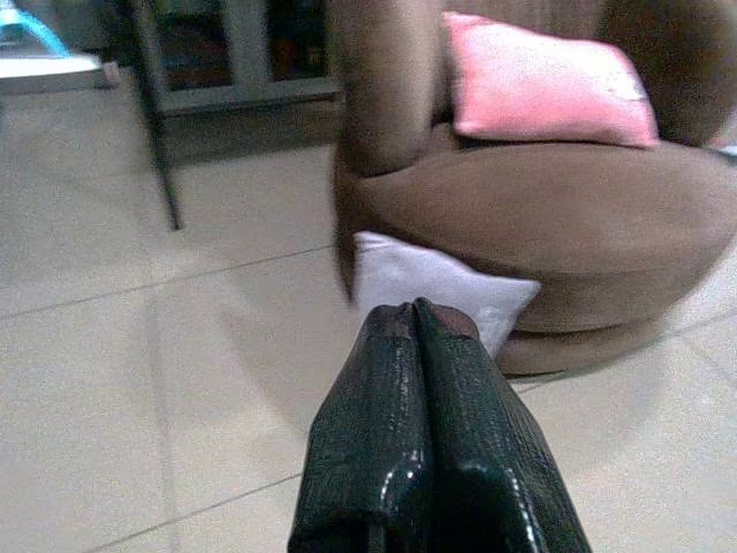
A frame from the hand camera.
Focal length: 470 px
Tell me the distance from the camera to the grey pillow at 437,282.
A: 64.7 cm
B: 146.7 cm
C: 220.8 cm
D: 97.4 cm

A

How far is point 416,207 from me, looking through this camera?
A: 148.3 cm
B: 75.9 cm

B

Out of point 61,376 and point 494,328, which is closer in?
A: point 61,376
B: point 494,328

B

